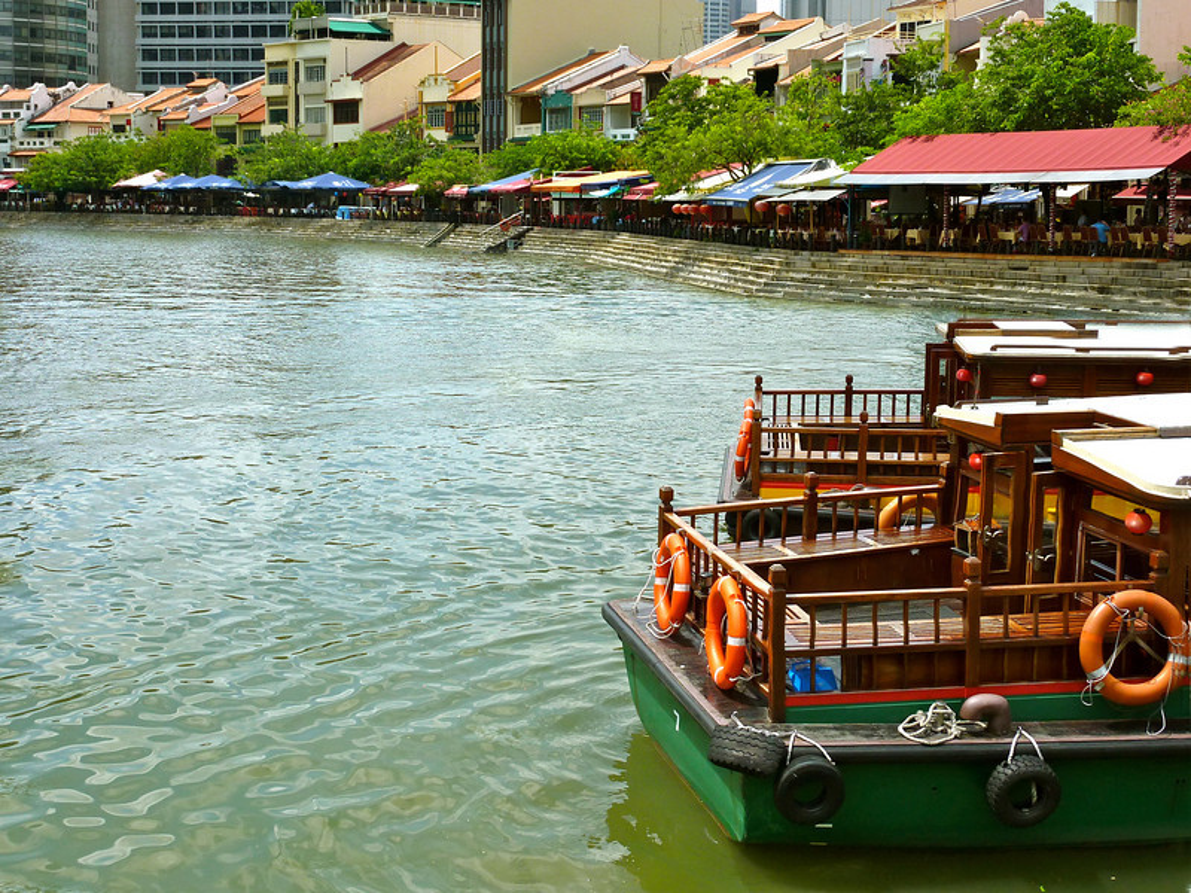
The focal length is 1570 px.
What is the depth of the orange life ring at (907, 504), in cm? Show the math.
Opposite edges: (877, 522), (937, 493)
Physical size ≈ 40.0 cm
Apparent size = √((937 − 877)² + (522 − 493)²) = 67 px
Depth = focal length × physical size / apparent size = 1570 × 40.0 / 67 = 937.3 cm
